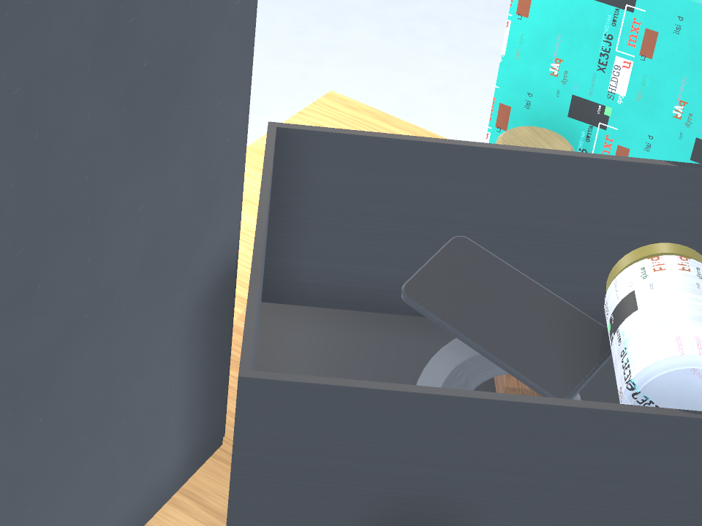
Need the farther of the spot at pixel 593,188 and the jar at 657,326 from the camera.
1) the spot at pixel 593,188
2) the jar at 657,326
1

I'm trying to figure out if the spot at pixel 441,1 or the phone at 509,318 is closer to the camera. Which?
1) the spot at pixel 441,1
2) the phone at 509,318
2

So how far away from us is the spot at pixel 74,500 in this picture?
1) 0.22 meters
2) 0.95 meters
3) 0.46 meters
4) 1.96 meters
2

From this vantage point, how far off is the spot at pixel 334,309?
1) 0.35 meters
2) 0.67 meters
3) 1.27 meters
3

Does the camera see the spot at pixel 489,66 at a greater distance than the spot at pixel 363,294?
1) No
2) Yes
2

Let me check the distance from the spot at pixel 363,294 to the jar at 657,326.
1) 0.33 meters
2) 0.08 meters
3) 0.04 meters
4) 0.16 meters
1

What depth does the camera see the spot at pixel 311,175 at?
1) 2.05 meters
2) 0.41 meters
3) 0.70 meters
4) 1.20 meters
4

How distant is the spot at pixel 489,66 from the phone at 509,318?
1) 1.83 meters
2) 2.59 meters
2

